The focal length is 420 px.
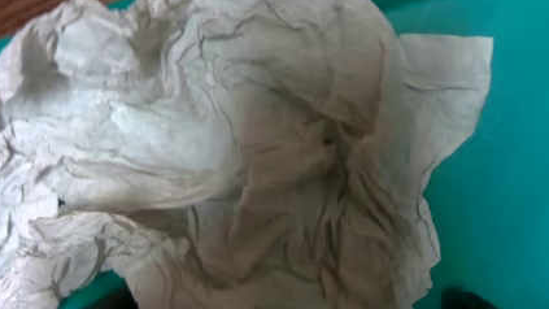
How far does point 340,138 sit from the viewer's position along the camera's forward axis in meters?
0.09

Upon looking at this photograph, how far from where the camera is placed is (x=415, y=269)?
0.09 meters

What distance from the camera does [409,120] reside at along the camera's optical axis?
88mm

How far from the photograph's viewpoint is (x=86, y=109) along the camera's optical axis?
94 millimetres

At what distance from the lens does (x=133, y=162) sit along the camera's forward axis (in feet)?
0.30

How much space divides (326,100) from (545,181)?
54mm

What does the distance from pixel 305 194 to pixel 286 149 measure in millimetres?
10

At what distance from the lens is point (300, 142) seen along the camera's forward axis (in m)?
0.09

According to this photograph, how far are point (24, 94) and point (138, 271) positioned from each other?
0.05 meters

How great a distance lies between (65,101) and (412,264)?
8.4cm

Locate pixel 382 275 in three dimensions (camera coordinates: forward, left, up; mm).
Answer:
(89, -23, -26)

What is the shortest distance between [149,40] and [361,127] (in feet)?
0.16

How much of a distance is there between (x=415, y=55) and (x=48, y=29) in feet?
0.26

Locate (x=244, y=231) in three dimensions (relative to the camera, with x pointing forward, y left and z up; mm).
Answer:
(90, 6, -17)

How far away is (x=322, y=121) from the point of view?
0.292 feet

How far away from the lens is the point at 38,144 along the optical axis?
0.10 meters

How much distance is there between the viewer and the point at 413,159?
0.09 m

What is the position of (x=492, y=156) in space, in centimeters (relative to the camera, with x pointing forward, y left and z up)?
(9.5, -5.0, 0.0)
